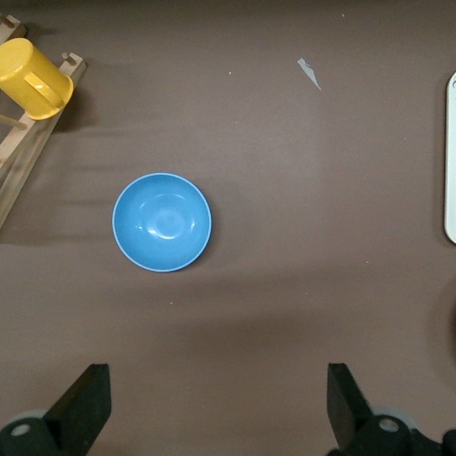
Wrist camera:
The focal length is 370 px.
Going by the picture, should the yellow mug be shifted left or right to make it less off-centre?
A. left B. right

B

To push the yellow mug off the nearer of the photo's left and right edges, which side of it do I poke, left or right?
A. right B. left

A

